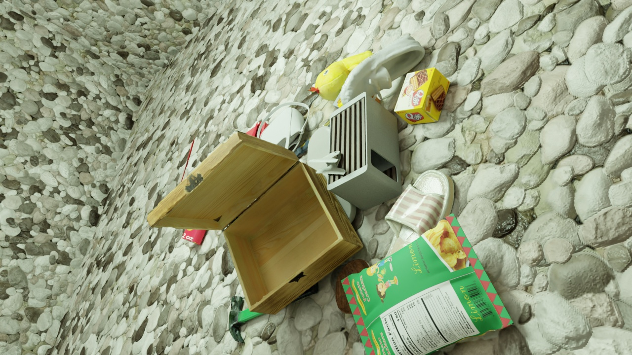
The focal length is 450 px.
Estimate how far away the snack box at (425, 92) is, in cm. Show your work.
Edge pixels: (432, 67), (413, 124)
Real size: about 13.5 cm
Apparent size = sqrt((432 - 413)^2 + (124 - 67)^2) = 60 px
Depth = focal length * real size / apparent size = 450 * 13.5 / 60 = 101.2 cm
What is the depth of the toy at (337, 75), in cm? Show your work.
Edge pixels: (367, 50), (327, 100)
Real size: about 18.2 cm
Apparent size = sqrt((367 - 327)^2 + (100 - 50)^2) = 64 px
Depth = focal length * real size / apparent size = 450 * 18.2 / 64 = 128.0 cm
